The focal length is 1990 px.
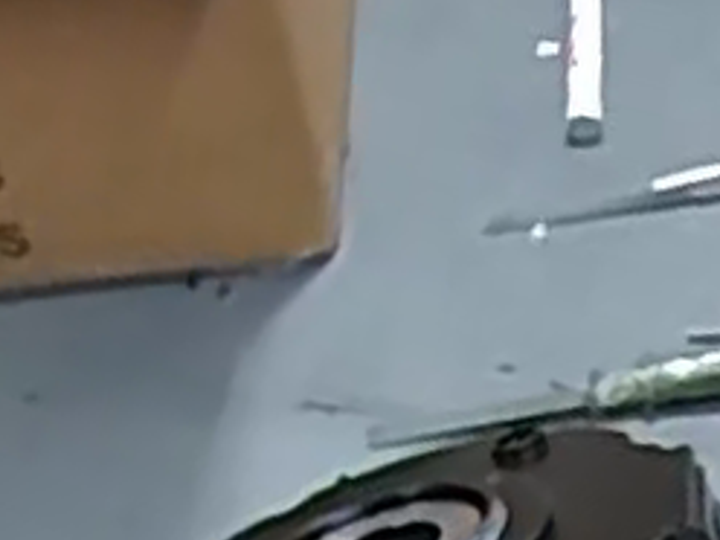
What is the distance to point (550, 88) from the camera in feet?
2.747

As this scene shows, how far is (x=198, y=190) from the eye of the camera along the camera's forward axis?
75.4 centimetres

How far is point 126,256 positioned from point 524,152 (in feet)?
0.536

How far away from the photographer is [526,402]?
0.701 m

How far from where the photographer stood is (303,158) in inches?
29.54

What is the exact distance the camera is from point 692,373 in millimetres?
682

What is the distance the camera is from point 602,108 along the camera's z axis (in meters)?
0.810

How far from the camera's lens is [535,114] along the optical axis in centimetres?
82.5

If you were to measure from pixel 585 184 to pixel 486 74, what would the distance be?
0.090m

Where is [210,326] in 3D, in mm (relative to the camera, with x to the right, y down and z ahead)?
(-56, 21, 765)

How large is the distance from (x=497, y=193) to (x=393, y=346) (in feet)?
0.310

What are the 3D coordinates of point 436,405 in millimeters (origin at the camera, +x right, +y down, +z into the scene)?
(27, 48, 709)

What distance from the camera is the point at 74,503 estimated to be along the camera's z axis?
2.325 feet

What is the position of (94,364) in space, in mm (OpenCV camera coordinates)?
(-97, 35, 757)

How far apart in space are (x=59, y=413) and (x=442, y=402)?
14.1cm

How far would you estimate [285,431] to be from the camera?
0.715 m
